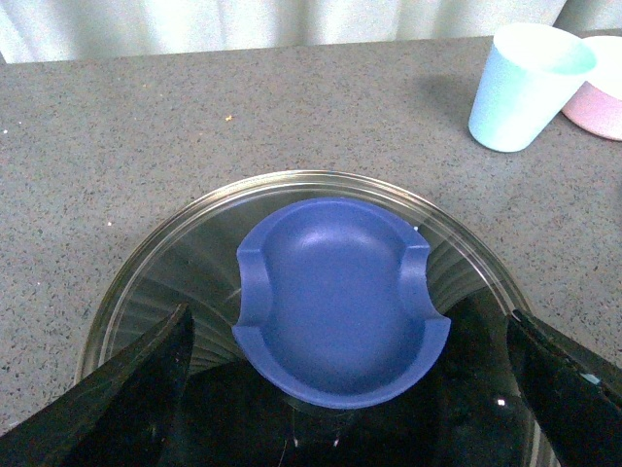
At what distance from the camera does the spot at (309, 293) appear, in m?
That's 0.107 m.
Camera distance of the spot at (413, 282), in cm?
10.7 cm from the camera.
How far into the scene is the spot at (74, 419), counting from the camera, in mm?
Depth: 62 mm.
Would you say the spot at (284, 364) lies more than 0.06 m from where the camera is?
Yes
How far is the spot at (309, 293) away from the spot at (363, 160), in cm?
Close to 23.8 cm.
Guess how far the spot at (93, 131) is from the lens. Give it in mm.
About 333 mm.
